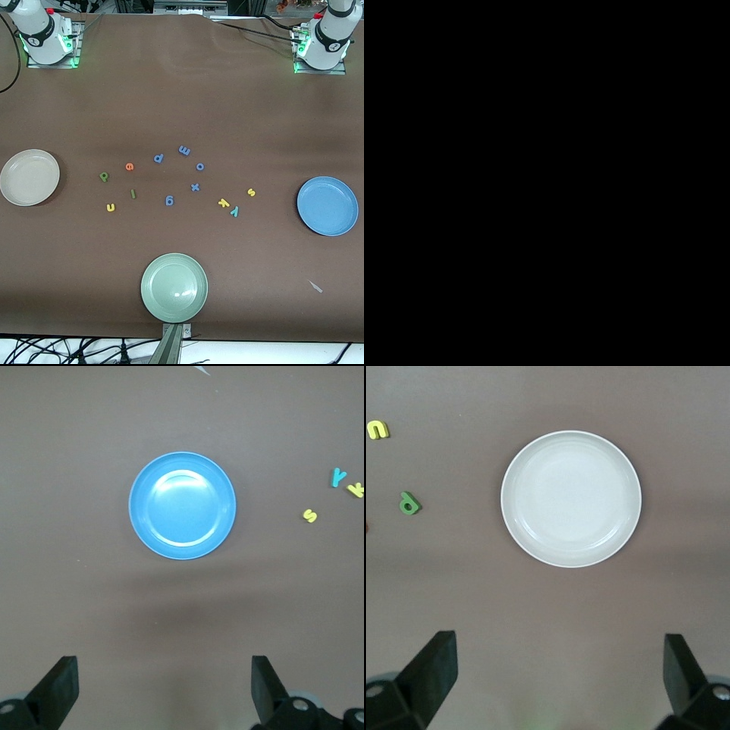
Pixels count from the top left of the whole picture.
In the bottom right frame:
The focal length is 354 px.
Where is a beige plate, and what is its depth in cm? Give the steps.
Position in the image: (571, 499)
Endpoints: (500, 499), (642, 499)
Span in pixels = 642 - 500 = 142 px
Physical span ≈ 20.0 cm
Depth = focal length × physical span / span in pixels = 354 × 20.0 / 142 = 49.9 cm
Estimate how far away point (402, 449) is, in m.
0.50
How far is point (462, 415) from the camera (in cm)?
49.0
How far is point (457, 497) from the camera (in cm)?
52.0
